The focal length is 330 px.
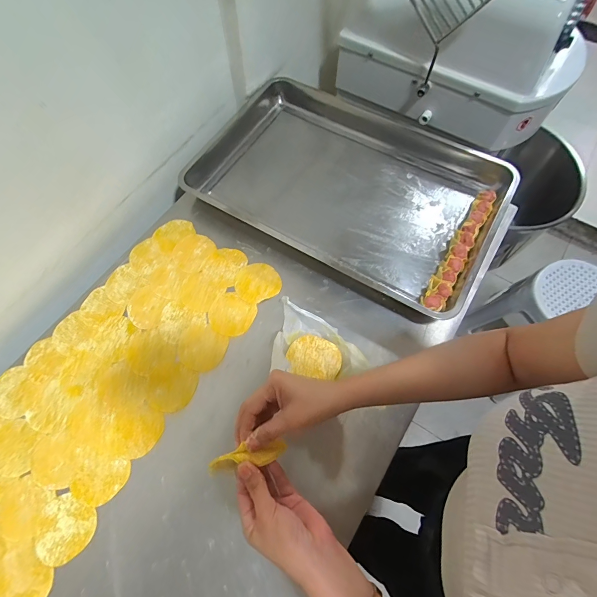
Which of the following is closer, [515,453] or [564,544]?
[564,544]

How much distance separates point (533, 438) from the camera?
0.216 metres

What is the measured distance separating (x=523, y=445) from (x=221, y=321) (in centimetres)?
46.9

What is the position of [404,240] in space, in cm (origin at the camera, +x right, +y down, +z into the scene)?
(20.9, -11.4, 66.4)

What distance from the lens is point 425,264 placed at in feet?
2.089

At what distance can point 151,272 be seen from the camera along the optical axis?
626 millimetres

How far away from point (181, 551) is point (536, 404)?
18.87 inches

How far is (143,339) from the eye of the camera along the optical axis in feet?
1.865

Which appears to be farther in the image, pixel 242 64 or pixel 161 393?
pixel 242 64

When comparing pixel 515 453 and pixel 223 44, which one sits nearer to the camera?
pixel 515 453

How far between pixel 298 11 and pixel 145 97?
0.486 meters

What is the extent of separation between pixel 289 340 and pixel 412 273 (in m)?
0.276

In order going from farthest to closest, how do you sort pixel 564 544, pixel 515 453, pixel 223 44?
1. pixel 223 44
2. pixel 515 453
3. pixel 564 544

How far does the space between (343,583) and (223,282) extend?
1.563ft

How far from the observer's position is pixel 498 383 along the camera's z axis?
0.372 metres

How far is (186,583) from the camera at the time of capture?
0.427 m

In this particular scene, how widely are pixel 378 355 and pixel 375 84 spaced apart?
0.704 meters

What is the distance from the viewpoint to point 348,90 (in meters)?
0.916

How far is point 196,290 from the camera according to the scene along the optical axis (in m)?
0.611

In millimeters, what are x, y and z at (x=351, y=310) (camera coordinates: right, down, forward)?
(94, 24, 595)

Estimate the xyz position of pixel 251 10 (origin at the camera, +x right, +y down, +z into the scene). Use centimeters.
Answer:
(-10.9, -65.1, 77.3)

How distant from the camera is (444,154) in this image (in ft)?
2.357

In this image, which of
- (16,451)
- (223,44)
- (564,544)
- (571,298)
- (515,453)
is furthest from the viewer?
(571,298)
